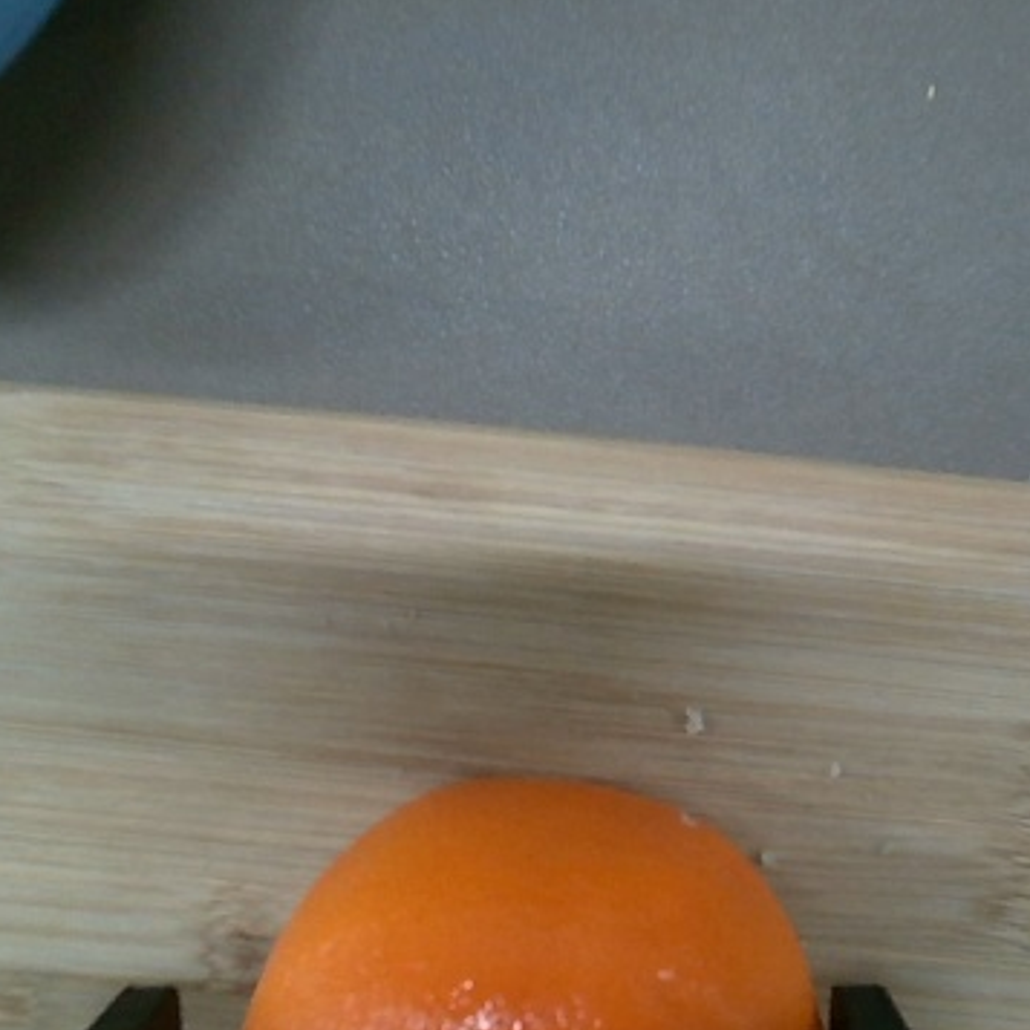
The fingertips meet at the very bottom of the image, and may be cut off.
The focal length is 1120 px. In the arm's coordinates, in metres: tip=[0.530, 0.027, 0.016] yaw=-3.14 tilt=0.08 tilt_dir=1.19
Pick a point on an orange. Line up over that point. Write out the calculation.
Orange: pixel (535, 1028)
Going straight down, the gripper lands at: (507, 1012)
Gap right in the picture ≈ 0.007 m
Gap up in the picture ≈ 0.021 m
Picture right, in the arm's axes = (cos(yaw), sin(yaw)) = (cos(-3.14), sin(-3.14)) = (-1.000, -0.002)
Picture up, in the arm's axes = (-sin(yaw), cos(yaw)) = (0.002, -1.000)
Move = gap right × picture right + gap up × picture up = 0.007 × (-1.000, -0.002) + 0.021 × (0.002, -1.000) = (-0.007, -0.021) m
New position = tip + move = (0.530, 0.027) + (-0.007, -0.021) = (0.523, 0.006) m
Length of the move = √((-0.007)² + (-0.021)²) = 0.022 m
Lined up before the move (within 0.02 m)? 0.022 ≥ 0.02, so no
